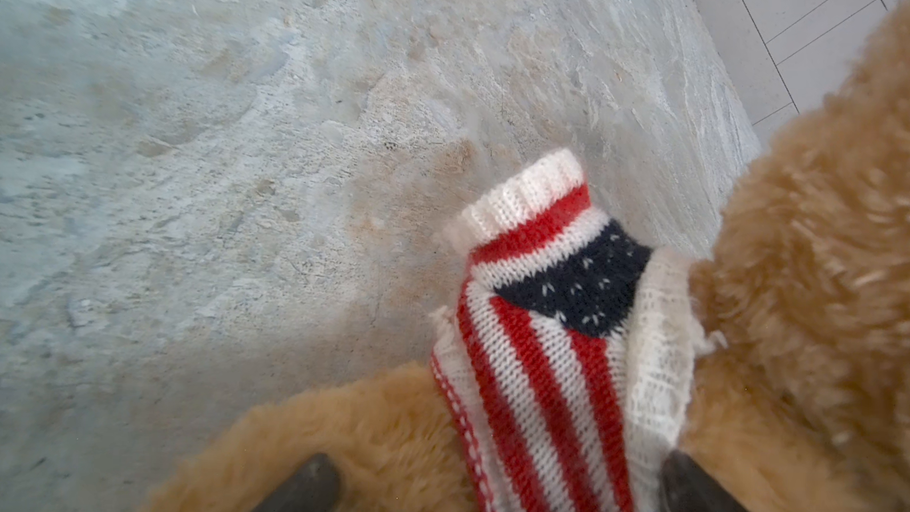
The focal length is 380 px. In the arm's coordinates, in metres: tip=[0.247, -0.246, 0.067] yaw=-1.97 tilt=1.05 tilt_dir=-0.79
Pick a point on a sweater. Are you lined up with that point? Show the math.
Sweater: at (547, 362)
Going straight down, the gripper lands at: (466, 472)
Error right in the image ≈ 0.011 m
Error up in the image ≈ 0.024 m
Image right, in the arm's axes = (cos(yaw), sin(yaw)) = (cos(-1.97), sin(-1.97)) = (-0.389, -0.921)
Image up, in the arm's axes = (-sin(yaw), cos(yaw)) = (0.921, -0.389)
Move = error right × image right + error up × image up = 0.011 × (-0.389, -0.921) + 0.024 × (0.921, -0.389) = (0.018, -0.019) m
Target = tip + move = (0.247, -0.246) + (0.018, -0.019) = (0.265, -0.265) m
Length of the move = √(0.018² + (-0.019)²) = 0.026 m
Lined up (within 0.02 m)? 0.026 ≥ 0.02, so no
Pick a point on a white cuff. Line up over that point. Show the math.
White cuff: at (523, 197)
Going straight down, the gripper lands at: (466, 472)
Error right in the image ≈ -0.001 m
Error up in the image ≈ 0.065 m
Image right, in the arm's axes = (cos(yaw), sin(yaw)) = (cos(-1.97), sin(-1.97)) = (-0.389, -0.921)
Image up, in the arm's axes = (-sin(yaw), cos(yaw)) = (0.921, -0.389)
Move = error right × image right + error up × image up = -0.001 × (-0.389, -0.921) + 0.065 × (0.921, -0.389) = (0.060, -0.024) m
Target = tip + move = (0.247, -0.246) + (0.060, -0.024) = (0.307, -0.270) m
Length of the move = √(0.060² + (-0.024)²) = 0.065 m
Lined up before moving (within 0.02 m)? 0.065 ≥ 0.02, so no
